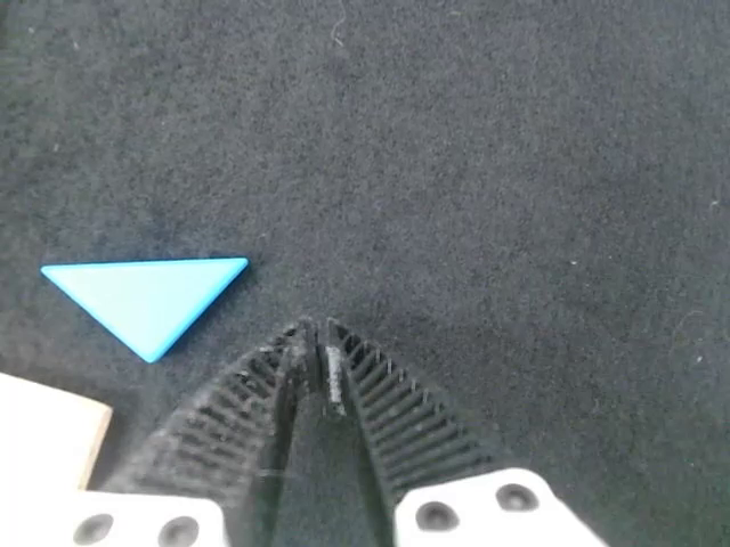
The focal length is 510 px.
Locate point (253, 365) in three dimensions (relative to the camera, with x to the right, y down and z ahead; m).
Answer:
(-0.026, 0.019, 0.110)

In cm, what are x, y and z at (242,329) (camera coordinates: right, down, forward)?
(-3.5, 1.5, 13.6)

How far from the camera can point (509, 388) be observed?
0.483ft

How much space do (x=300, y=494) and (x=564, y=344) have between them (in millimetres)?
85

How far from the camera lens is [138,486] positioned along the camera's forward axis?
81 millimetres

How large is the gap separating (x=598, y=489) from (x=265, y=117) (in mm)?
142

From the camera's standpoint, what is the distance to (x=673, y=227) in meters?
0.159

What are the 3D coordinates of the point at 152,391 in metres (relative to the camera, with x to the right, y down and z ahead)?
(-0.057, 0.030, 0.131)

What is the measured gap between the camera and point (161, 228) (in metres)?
0.134

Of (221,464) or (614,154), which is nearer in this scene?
(221,464)

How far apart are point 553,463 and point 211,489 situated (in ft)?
0.340

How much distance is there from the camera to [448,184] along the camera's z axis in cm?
14.8

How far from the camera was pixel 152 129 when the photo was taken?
136 mm

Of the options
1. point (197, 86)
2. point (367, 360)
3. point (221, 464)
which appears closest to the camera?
point (221, 464)

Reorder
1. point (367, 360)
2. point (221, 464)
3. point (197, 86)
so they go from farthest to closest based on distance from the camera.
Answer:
point (197, 86) → point (367, 360) → point (221, 464)

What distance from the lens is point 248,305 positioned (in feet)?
0.448

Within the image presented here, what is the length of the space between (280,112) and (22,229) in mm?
71

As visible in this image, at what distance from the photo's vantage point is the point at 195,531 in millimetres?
73

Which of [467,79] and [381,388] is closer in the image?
[381,388]

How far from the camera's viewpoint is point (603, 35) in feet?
0.522

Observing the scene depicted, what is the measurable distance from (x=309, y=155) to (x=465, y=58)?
0.180 feet

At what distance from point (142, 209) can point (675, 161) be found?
157 mm

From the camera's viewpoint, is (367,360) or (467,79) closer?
(367,360)
